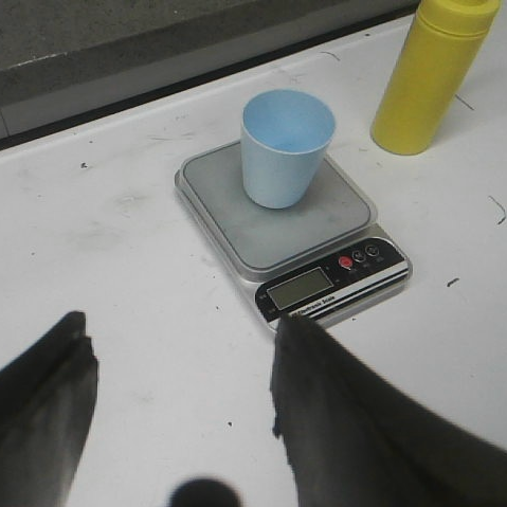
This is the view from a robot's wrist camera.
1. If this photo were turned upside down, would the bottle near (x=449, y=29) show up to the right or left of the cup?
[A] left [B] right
A
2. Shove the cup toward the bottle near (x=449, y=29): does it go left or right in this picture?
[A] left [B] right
B
